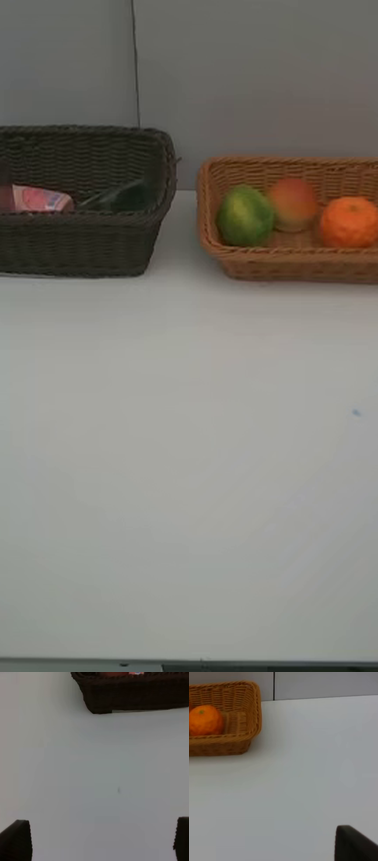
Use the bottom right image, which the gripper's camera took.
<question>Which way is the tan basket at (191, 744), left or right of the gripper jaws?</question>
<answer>left</answer>
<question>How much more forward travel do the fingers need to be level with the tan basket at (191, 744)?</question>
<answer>38.2 cm</answer>
